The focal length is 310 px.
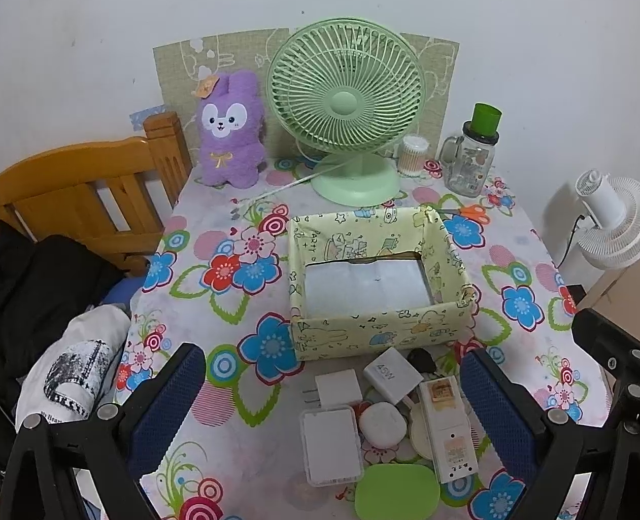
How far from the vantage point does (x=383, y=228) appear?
408mm

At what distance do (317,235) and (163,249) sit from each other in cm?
27.6

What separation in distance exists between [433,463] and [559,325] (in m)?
0.299

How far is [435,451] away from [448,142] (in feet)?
1.705

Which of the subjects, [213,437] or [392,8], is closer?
[213,437]

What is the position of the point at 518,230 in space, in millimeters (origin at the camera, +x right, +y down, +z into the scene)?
(383, -57, 513)

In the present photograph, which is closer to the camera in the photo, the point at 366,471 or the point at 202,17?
the point at 366,471

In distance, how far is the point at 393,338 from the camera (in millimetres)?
333

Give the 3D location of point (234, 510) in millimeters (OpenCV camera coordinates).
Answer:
(-94, 269, 245)

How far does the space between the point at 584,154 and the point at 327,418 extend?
0.947 meters

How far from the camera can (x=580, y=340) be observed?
0.349 feet

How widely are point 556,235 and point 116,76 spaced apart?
1363 mm

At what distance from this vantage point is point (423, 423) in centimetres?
30.1

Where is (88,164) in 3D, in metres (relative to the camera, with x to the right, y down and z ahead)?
(-0.556, -0.226, 0.568)

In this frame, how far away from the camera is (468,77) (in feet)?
1.671

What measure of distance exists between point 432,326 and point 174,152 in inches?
22.83

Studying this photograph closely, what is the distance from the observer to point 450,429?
0.906 ft

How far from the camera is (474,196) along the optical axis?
56.5 cm

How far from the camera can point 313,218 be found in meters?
0.390

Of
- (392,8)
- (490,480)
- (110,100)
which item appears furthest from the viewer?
(110,100)

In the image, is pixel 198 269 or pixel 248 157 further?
pixel 248 157

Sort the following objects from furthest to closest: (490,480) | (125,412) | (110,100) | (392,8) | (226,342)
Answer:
(110,100), (392,8), (226,342), (490,480), (125,412)

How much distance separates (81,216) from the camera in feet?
2.286
